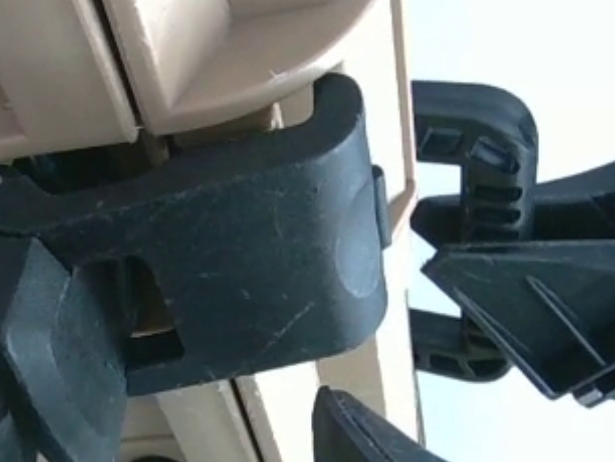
Q: Distance of point (x=151, y=85) from the lens?
A: Point (x=151, y=85) sits about 12.3 cm away.
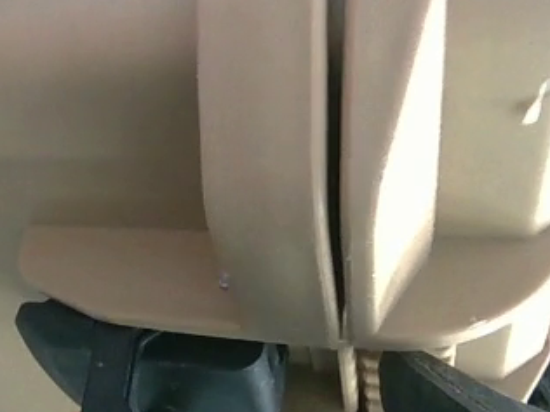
Q: Distance of point (x=180, y=282) from the lens?
A: Point (x=180, y=282) sits about 13.2 cm away.
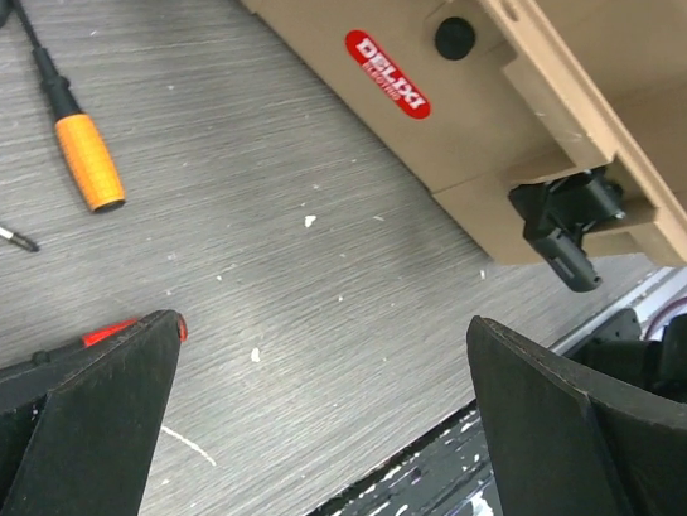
Q: Distance of point (x=580, y=18) from the lens?
A: Point (x=580, y=18) sits about 44.3 cm away.
